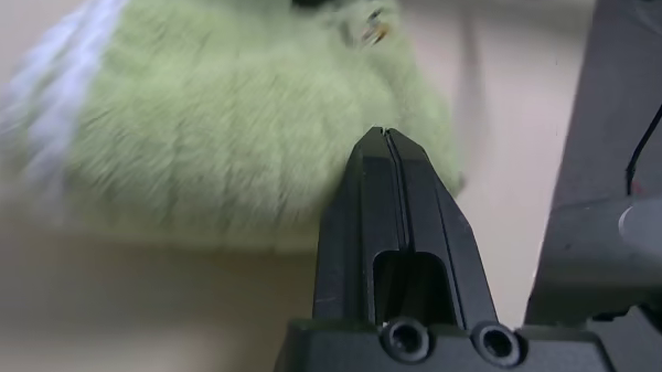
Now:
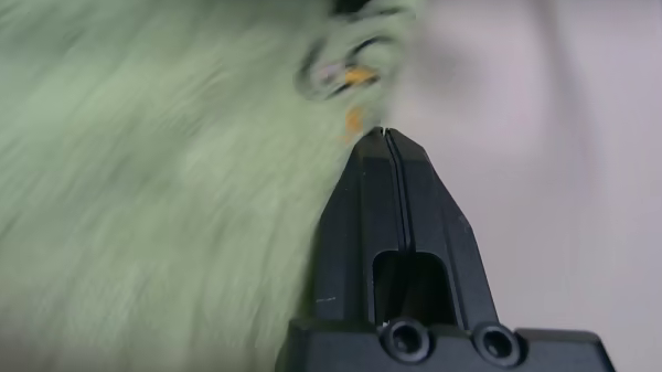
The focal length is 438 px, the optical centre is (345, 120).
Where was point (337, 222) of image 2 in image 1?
on the gripper
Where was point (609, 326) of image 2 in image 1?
hidden
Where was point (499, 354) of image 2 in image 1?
on the gripper
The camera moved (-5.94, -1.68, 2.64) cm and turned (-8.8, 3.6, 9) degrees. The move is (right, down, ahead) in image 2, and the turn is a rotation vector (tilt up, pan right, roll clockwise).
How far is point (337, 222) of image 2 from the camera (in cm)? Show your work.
Match in image 1: it moves with the camera, so can't triangulate
Estimated depth ≈ 11.8 cm
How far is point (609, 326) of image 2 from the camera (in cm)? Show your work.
Match in image 1: hidden, so can't triangulate
Estimated depth ≈ 12.8 cm
